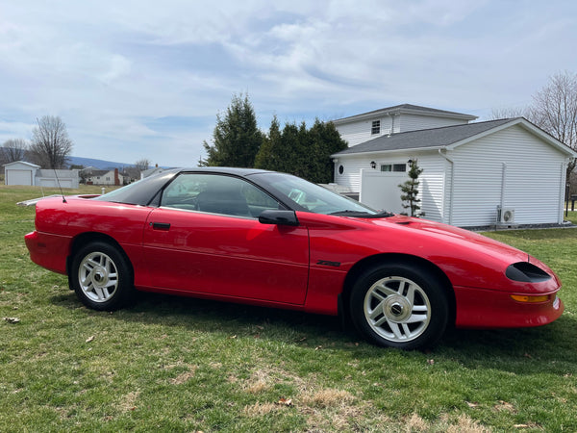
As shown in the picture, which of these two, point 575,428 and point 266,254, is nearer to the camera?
point 575,428

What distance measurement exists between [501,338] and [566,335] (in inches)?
24.8

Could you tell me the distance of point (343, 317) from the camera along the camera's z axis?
11.1 feet

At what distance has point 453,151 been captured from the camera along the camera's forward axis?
47.5 feet

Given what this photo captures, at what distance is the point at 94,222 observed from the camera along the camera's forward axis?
400 centimetres

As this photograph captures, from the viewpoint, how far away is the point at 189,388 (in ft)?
8.59

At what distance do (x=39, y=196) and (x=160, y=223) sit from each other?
2541 centimetres

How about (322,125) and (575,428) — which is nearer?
(575,428)

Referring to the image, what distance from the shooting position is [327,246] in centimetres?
329

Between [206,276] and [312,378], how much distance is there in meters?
1.34

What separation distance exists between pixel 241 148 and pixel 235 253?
2490 cm

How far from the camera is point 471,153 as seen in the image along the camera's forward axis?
14836mm

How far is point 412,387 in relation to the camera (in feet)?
8.69

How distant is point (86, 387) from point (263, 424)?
1.19 metres

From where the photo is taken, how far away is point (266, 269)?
3.43 metres

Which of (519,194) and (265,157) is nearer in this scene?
(519,194)

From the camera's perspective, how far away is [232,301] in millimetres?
3654

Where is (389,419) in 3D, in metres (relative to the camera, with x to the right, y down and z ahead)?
(0.56, 1.12, 2.33)

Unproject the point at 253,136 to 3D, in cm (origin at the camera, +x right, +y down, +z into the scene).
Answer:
(-233, -532, 2792)

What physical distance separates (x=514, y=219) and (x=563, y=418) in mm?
15271

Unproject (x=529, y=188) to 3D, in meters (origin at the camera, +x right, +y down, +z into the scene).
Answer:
(9.31, -1.10, 16.28)

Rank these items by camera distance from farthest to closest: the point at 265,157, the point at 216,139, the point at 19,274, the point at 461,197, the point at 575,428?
the point at 216,139 > the point at 265,157 > the point at 461,197 > the point at 19,274 > the point at 575,428

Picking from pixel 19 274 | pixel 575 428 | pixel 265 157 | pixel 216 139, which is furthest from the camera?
pixel 216 139
